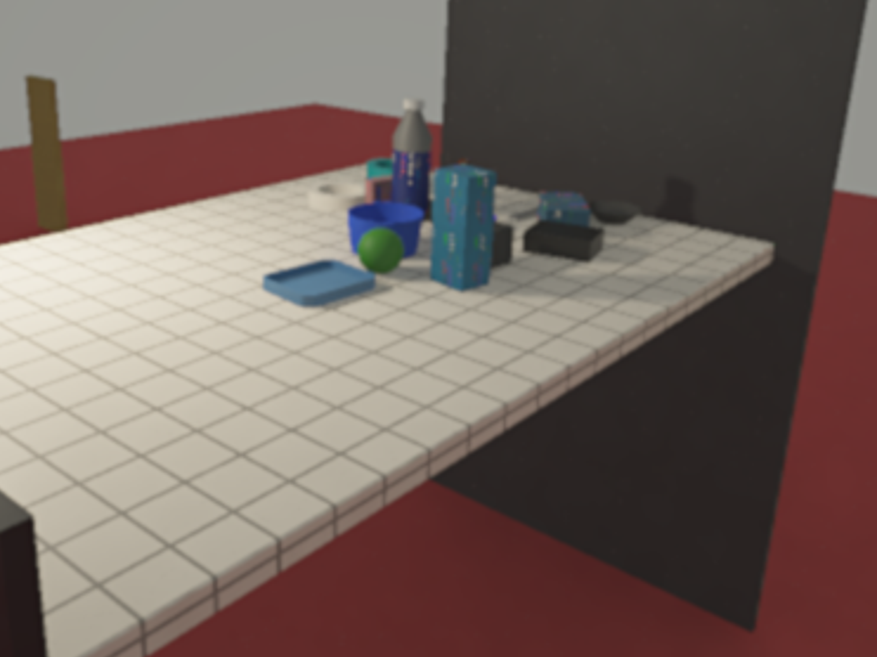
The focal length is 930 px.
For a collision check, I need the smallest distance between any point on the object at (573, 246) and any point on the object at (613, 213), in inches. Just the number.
4.4

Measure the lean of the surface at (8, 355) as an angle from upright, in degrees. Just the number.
90

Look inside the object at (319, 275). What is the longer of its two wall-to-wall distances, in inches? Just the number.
4.3

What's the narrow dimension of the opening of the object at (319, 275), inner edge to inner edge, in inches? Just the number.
3.6

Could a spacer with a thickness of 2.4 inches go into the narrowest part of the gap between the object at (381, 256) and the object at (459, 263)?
no

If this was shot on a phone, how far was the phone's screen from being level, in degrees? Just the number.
68

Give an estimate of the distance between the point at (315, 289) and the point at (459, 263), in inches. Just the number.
7.1

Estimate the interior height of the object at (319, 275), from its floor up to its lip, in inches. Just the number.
0.5

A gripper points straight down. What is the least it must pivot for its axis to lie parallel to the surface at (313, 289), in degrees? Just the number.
86

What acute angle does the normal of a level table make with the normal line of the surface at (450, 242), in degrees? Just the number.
90

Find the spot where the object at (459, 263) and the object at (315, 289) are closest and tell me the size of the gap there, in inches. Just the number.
3.0

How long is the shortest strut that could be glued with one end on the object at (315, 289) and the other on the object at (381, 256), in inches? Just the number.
0.4

